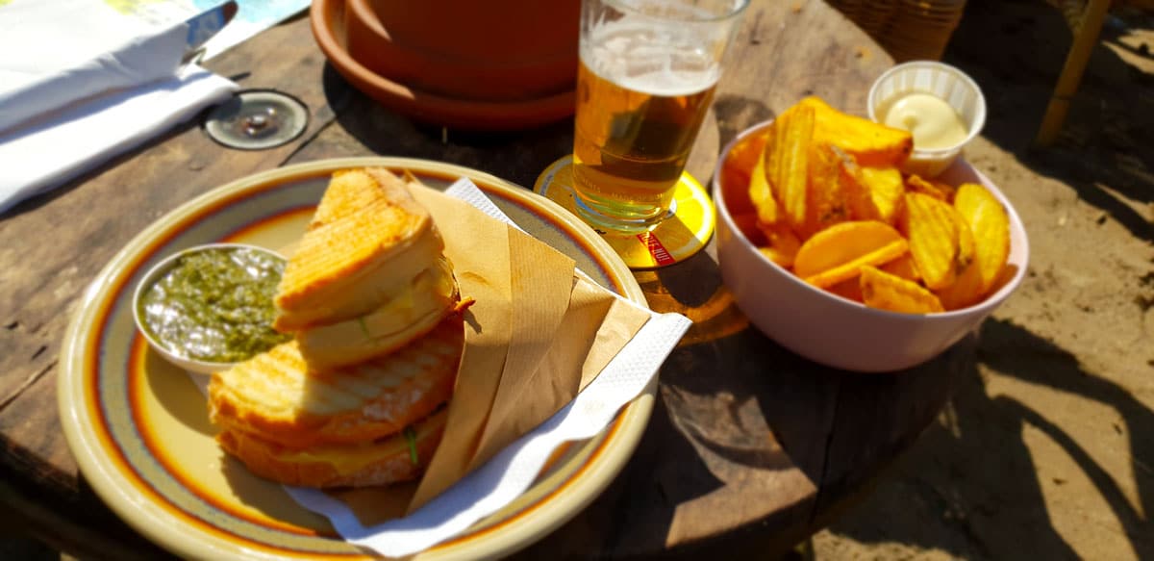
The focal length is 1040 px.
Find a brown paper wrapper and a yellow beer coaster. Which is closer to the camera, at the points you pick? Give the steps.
Brown paper wrapper: at (507, 346), depth: about 45.2 cm
Yellow beer coaster: at (656, 238), depth: about 57.9 cm
Compare the depths: 45.2 < 57.9
Answer: brown paper wrapper
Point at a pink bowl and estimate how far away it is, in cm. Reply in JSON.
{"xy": [836, 313], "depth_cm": 47.9}
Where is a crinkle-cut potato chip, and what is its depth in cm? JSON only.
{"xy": [791, 163], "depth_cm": 50.3}
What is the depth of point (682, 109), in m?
0.515
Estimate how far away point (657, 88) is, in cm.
50.7
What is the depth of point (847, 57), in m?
0.765
